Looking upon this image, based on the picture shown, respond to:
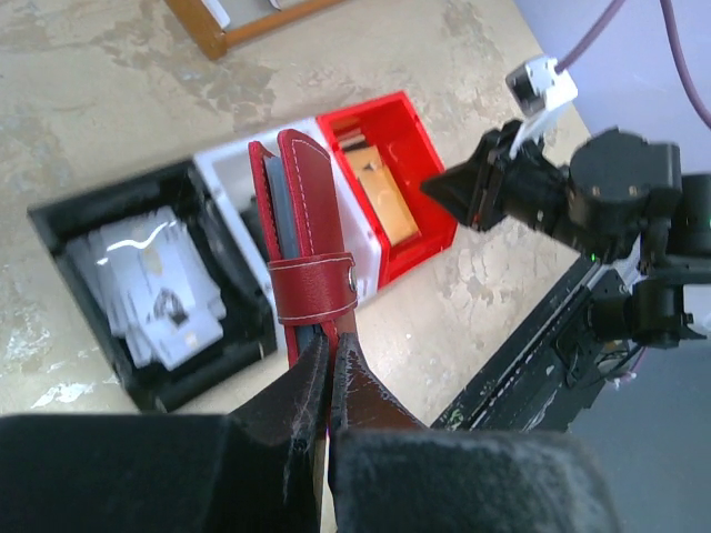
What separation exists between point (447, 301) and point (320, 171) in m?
0.42

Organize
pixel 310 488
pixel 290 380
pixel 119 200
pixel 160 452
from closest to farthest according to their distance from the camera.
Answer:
pixel 160 452 < pixel 310 488 < pixel 290 380 < pixel 119 200

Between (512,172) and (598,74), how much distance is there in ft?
1.64

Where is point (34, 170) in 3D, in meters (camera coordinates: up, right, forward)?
(0.085, -0.277, 0.362)

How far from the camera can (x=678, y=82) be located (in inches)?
25.84

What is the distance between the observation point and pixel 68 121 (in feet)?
1.25

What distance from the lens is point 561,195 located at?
367 millimetres

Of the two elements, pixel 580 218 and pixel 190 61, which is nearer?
pixel 580 218

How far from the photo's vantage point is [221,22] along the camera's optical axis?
0.44 meters

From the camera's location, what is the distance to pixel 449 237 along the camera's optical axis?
496 millimetres

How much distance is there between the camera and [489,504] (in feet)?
0.10

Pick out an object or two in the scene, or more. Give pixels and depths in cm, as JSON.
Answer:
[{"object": "closed card holder", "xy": [309, 261], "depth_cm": 13.6}]

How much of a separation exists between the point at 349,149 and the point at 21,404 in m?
0.39

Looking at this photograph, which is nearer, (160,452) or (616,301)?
(160,452)

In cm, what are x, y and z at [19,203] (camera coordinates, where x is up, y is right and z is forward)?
(5.5, -28.2, 35.3)

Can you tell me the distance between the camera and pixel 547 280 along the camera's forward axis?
0.63m

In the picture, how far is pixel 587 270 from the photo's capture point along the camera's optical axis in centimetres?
67.5

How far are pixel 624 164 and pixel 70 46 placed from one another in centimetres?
47.8
